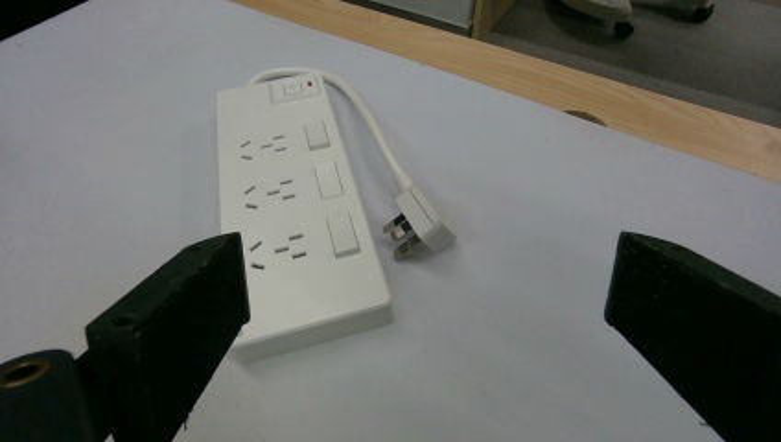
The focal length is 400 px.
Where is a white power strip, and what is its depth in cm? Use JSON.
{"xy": [291, 207], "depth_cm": 24.3}
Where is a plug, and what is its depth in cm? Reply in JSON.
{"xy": [419, 229], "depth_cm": 22.5}
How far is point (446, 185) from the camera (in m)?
0.282
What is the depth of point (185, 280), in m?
0.073
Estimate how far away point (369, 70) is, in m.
0.364
